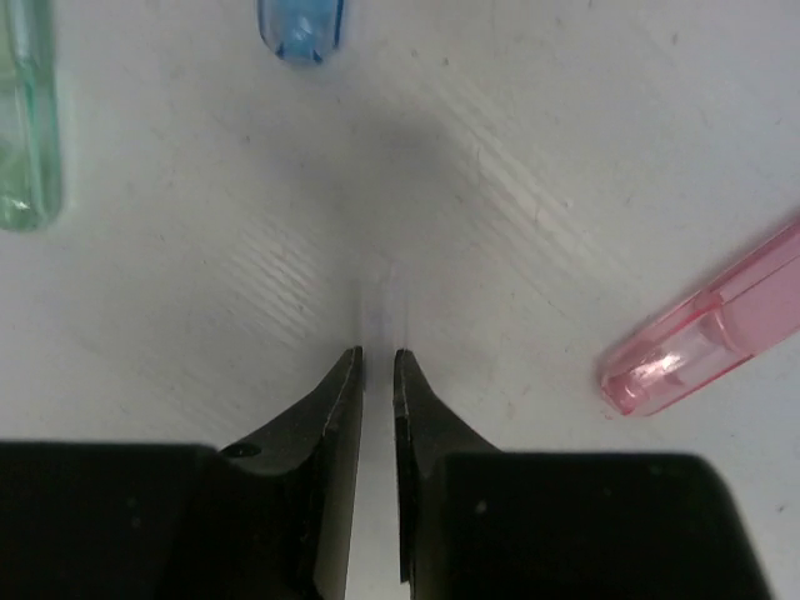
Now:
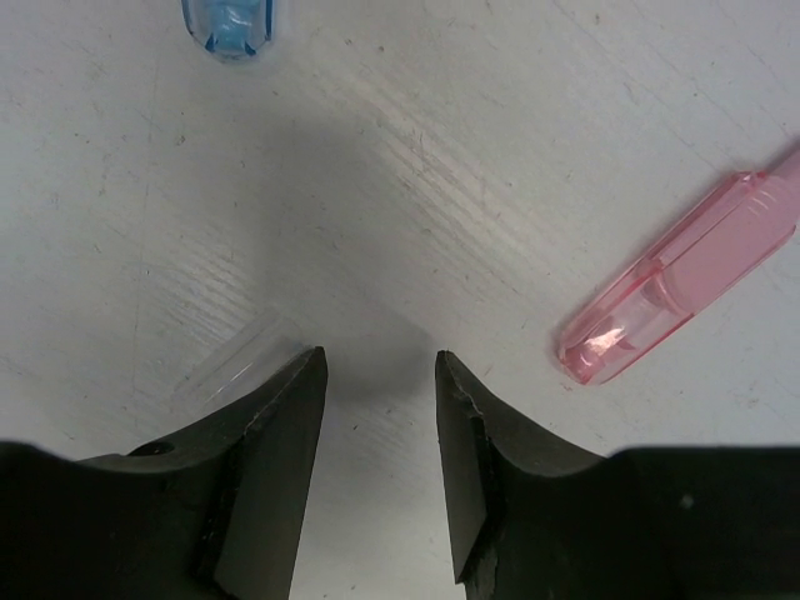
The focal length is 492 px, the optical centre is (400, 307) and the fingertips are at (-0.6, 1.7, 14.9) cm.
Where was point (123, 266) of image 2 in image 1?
[183, 256]
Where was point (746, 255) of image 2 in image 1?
out of view
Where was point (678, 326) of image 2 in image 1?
[734, 366]
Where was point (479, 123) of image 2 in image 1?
[540, 140]
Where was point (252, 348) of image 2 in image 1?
[295, 344]
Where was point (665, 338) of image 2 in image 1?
[719, 376]
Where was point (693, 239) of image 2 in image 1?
[758, 277]
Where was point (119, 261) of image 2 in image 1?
[180, 251]
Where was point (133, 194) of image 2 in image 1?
[198, 189]
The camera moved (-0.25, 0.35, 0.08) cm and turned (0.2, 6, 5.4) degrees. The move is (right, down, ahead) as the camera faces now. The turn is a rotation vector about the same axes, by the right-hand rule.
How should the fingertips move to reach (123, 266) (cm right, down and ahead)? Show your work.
In image 1: (183, 256)
Lens distortion: small
With the camera's turn undone = (183, 256) rotated by (-0.2, -6, -5.4) degrees = (114, 279)
Shift in y = 279 - 266 = 13 px
Pixels from centre = 279 - 307 = -28 px
Depth = (focal length * move down - pixels from centre * move ahead) / shift = (492 * 0.35 - (-28) * 0.08) / 13 = (172.2 - (-2.24)) / 13 = 174.44 / 13 = 13.4 cm
Right of the camera = (x - centre x) * depth / focal length = (123 - 400) * 13.4 / 492 = -7.5 cm
Down from the camera = (y - centre y) * depth / focal length = (266 - 307) * 13.4 / 492 = -1.1 cm
From the fingertips = (right, down, depth) - fingertips = (-7.5, -1.1, 13.4) - (-0.6, 1.7, 14.9) = (-6.9, -2.8, -1.5) cm
Between the fingers? no
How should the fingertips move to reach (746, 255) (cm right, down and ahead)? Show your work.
In image 1: out of view, so can't triangulate
Depth by eye ~ 15.1 cm
Right of the camera ~ 10.8 cm
Down from the camera ~ -1.6 cm
From the fingertips = (right, down, depth) - fingertips = (10.8, -1.6, 15.1) - (-0.6, 1.7, 14.9) = (11.4, -3.3, 0.2) cm
Between the fingers? no
